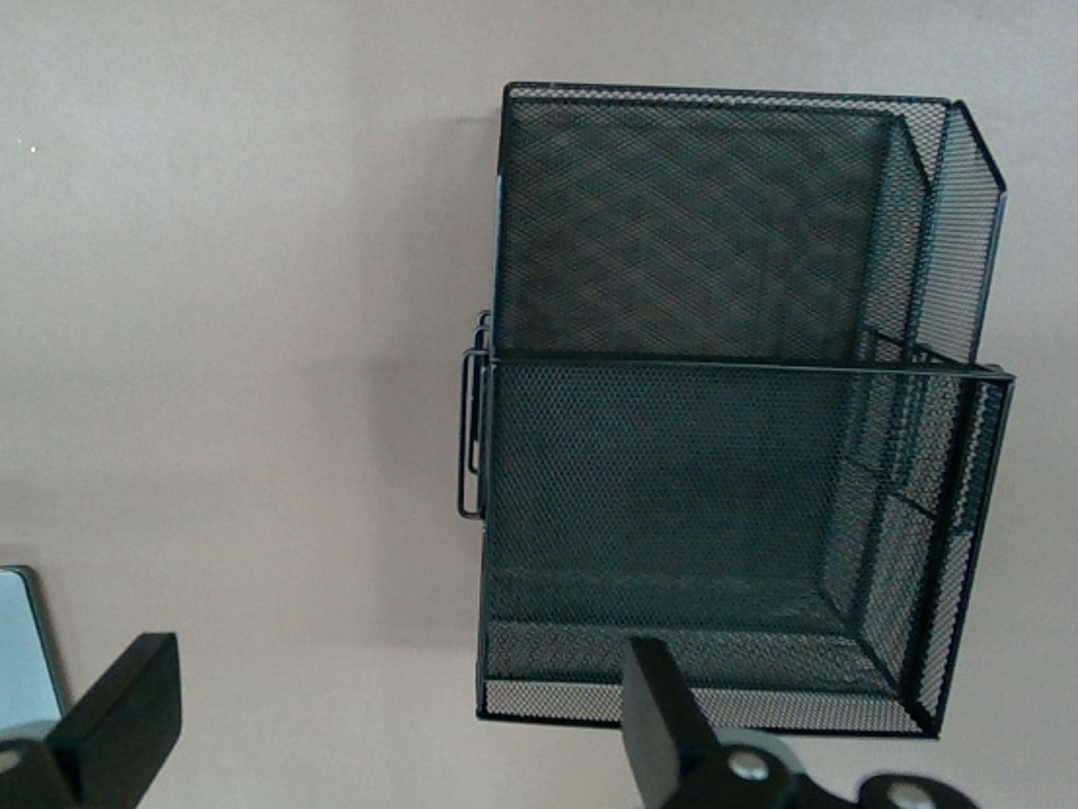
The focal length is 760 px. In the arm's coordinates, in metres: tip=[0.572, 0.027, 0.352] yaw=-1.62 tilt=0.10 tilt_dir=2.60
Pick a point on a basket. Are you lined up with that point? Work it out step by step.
Basket: pixel (733, 418)
Where the gripper would land: (462, 363)
Gap right in the image: about 0.183 m
Gap up in the image: about -0.038 m
Image right, in the arm's axes = (cos(yaw), sin(yaw)) = (cos(-1.62), sin(-1.62)) = (-0.049, -0.999)
Image up, in the arm's axes = (-sin(yaw), cos(yaw)) = (0.999, -0.049)
Move = gap right * image right + gap up * image up = 0.183 * (-0.049, -0.999) + (-0.038) * (0.999, -0.049) = (-0.047, -0.181) m
New position = tip + move = (0.572, 0.027) + (-0.047, -0.181) = (0.525, -0.154) m
Length of the move = sqrt((-0.047)^2 + (-0.181)^2) = 0.187 m
Lined up (within 0.02 m)? 0.187 >= 0.02, so no
